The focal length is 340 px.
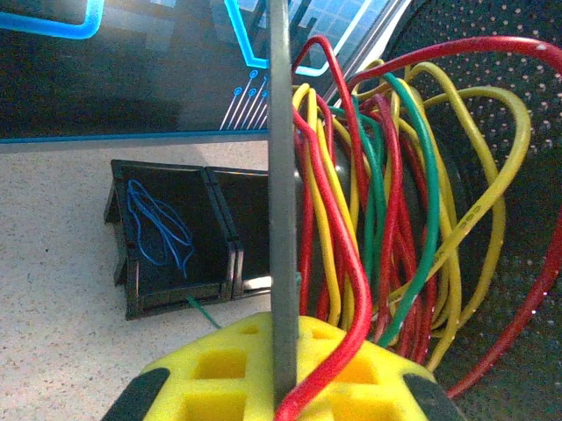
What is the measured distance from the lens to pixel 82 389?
1.034ft

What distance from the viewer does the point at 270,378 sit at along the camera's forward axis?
0.199 feet

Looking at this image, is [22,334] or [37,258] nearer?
[22,334]

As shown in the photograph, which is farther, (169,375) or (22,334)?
(22,334)

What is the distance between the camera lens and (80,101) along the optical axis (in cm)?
47.6

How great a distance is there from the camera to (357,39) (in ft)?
2.370

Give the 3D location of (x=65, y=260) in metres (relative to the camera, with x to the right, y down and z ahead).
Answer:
(-0.242, 0.057, 0.380)

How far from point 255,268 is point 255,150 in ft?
0.951

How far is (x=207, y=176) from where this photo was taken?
463 mm

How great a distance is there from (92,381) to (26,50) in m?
0.372

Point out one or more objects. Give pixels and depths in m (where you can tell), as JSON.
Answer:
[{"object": "thin blue cable", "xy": [159, 224]}, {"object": "black tray", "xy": [230, 254], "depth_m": 0.403}, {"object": "cables", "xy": [386, 228]}]

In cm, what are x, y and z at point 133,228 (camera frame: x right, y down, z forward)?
(-15.6, 2.0, 36.2)

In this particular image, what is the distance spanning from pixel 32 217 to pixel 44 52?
0.196 metres

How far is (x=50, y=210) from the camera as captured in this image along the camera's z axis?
16.08 inches

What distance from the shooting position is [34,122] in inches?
18.17

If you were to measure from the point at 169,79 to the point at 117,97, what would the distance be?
0.083m

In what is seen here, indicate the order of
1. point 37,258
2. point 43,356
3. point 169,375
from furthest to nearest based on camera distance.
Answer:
point 37,258 > point 43,356 > point 169,375

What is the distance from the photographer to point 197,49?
20.50 inches
